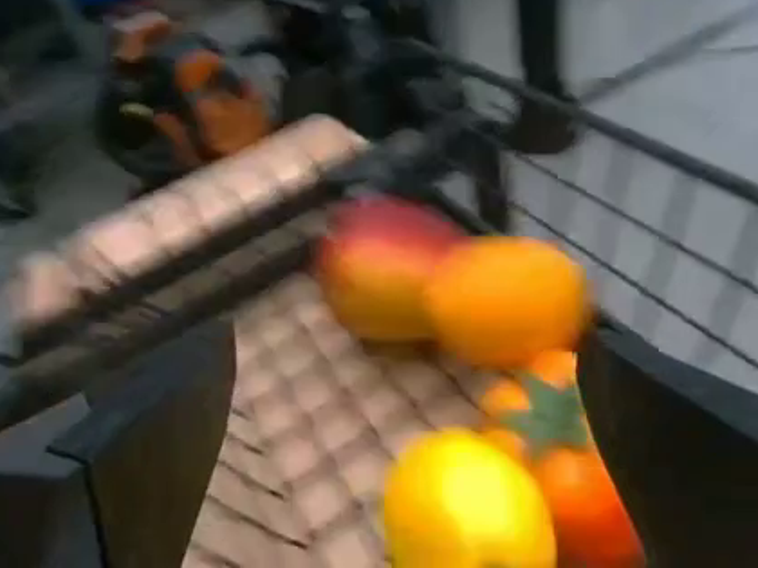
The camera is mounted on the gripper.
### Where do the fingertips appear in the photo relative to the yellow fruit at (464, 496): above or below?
above

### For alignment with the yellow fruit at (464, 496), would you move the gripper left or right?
right

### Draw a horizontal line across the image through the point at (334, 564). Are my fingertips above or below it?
above

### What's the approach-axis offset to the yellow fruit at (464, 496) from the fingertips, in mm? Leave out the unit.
33

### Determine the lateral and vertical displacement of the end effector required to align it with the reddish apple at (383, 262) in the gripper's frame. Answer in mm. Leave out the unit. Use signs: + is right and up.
1, -54

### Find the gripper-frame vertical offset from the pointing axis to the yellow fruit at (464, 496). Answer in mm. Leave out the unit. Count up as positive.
-68

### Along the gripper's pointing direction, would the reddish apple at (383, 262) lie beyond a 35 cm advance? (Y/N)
N

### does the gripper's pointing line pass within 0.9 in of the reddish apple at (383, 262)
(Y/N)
N

